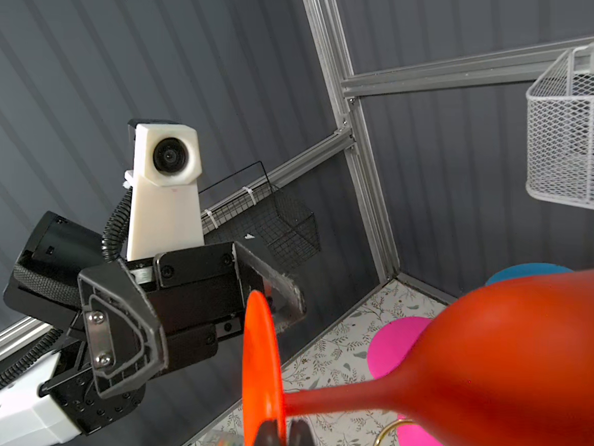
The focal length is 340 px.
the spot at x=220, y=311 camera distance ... 0.232 m
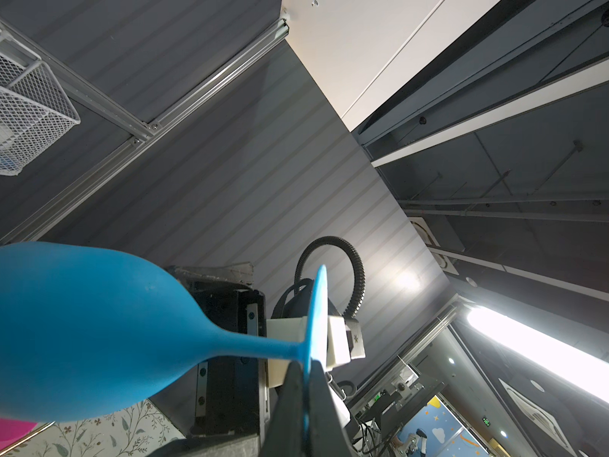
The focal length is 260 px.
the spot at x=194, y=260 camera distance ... 0.766 m
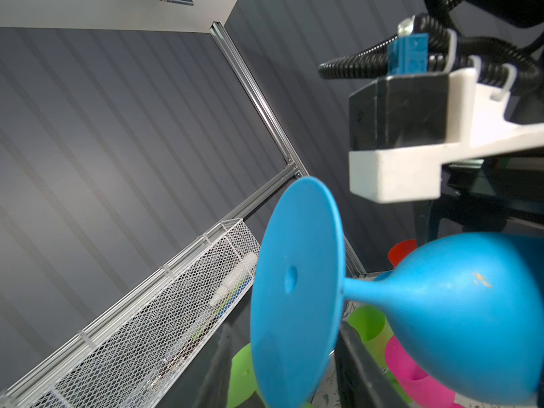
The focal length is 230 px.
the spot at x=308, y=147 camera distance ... 0.772 m
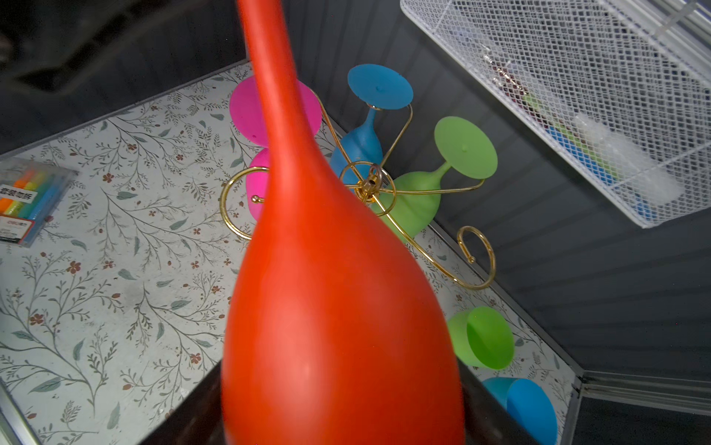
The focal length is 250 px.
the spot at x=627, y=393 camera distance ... 0.532 m
